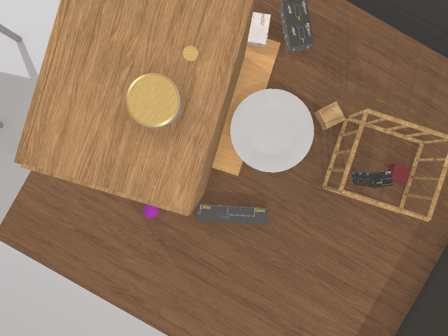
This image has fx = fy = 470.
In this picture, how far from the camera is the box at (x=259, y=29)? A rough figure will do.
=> Roughly 130 centimetres from the viewpoint.
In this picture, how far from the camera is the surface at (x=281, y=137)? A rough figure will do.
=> Roughly 133 centimetres from the viewpoint.
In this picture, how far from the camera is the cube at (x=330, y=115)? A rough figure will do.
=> Roughly 128 centimetres from the viewpoint.
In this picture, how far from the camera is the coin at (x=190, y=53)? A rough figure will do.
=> Roughly 77 centimetres from the viewpoint.
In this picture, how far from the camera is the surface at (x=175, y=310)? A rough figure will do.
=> Roughly 134 centimetres from the viewpoint.
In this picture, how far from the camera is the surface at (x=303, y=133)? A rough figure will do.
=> Roughly 132 centimetres from the viewpoint.
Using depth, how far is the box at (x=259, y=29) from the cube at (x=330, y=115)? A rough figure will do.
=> 31 centimetres or so.
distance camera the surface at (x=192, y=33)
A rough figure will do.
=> Its depth is about 77 centimetres.
